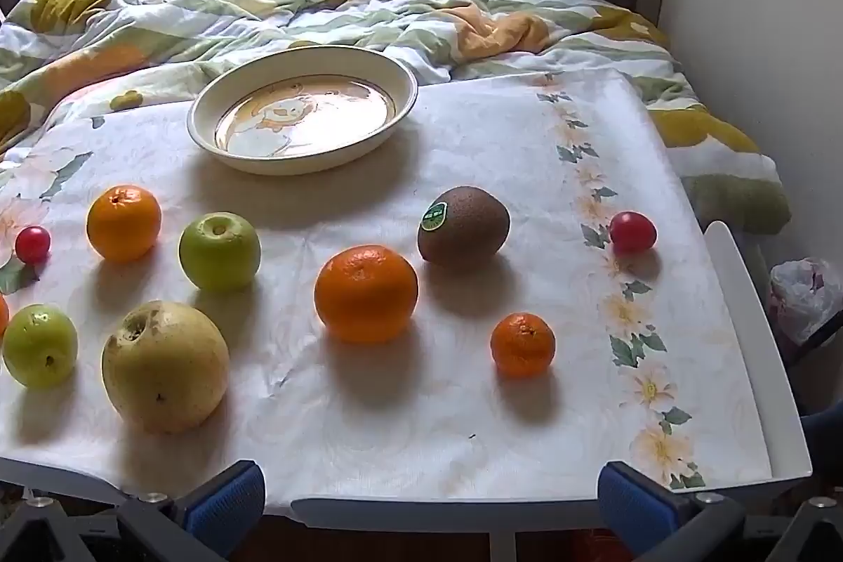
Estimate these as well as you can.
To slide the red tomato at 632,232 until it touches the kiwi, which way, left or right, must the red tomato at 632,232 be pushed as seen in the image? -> left
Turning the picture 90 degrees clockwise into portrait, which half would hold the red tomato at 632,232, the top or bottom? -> bottom
